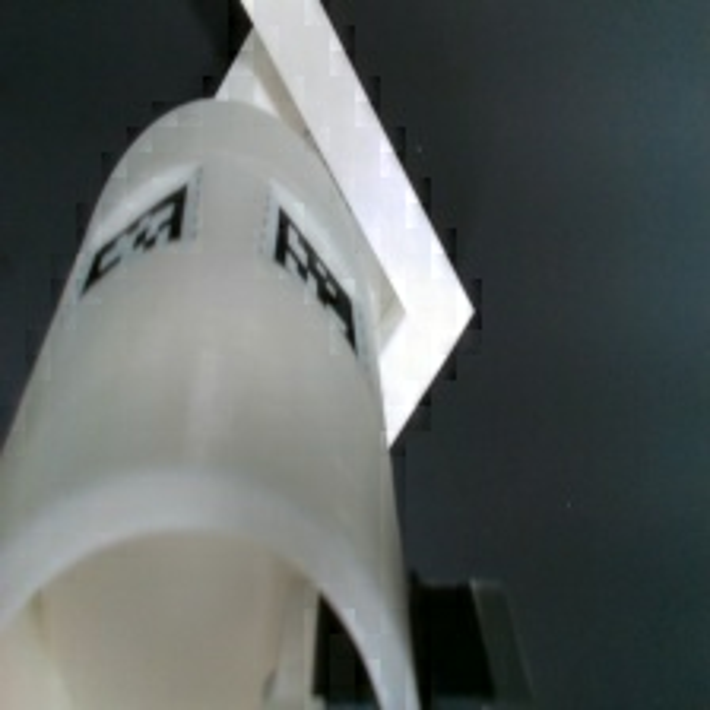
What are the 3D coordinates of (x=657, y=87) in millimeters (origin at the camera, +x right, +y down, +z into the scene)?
(133, -66, 224)

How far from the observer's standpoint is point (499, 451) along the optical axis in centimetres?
24.9

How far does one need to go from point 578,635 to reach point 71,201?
276 millimetres

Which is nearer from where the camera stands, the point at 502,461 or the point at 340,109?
the point at 340,109

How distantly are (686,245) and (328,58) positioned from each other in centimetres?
17.7

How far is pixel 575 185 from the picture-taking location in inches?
9.01

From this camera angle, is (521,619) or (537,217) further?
(521,619)

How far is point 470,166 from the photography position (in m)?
0.224

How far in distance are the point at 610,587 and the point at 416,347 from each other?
144 mm

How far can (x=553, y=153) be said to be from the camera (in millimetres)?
226

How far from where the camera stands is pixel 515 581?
10.33 inches

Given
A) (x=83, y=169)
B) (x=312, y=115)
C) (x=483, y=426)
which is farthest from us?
(x=483, y=426)

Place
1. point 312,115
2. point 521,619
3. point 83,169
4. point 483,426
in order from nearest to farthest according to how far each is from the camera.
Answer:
point 312,115
point 83,169
point 483,426
point 521,619

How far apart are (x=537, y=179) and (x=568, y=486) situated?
0.091 metres

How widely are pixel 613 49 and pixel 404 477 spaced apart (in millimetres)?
144

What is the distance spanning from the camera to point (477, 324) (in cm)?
23.7

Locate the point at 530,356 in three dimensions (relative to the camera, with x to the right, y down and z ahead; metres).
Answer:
(0.082, 0.002, 0.242)

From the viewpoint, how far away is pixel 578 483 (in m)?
0.255

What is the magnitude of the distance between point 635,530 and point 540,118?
13.4 centimetres

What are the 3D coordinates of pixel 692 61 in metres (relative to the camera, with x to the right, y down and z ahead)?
(0.148, -0.072, 0.223)

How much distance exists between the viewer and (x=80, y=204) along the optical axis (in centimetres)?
21.5

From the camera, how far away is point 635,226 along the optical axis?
234 mm

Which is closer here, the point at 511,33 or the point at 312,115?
the point at 312,115
